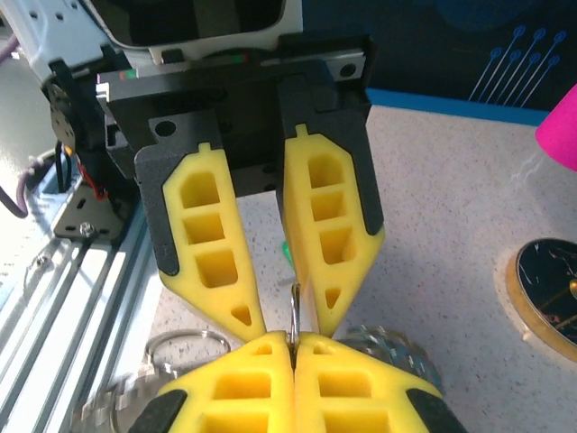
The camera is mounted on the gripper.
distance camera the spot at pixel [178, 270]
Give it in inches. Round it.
4 inches
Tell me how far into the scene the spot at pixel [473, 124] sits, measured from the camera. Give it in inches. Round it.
25 inches
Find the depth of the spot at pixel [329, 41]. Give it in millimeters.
119 millimeters
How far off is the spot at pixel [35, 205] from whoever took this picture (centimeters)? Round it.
39 centimeters
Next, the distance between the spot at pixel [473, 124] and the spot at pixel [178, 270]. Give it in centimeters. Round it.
66 centimeters
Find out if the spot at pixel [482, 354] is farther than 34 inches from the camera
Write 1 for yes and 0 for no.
0
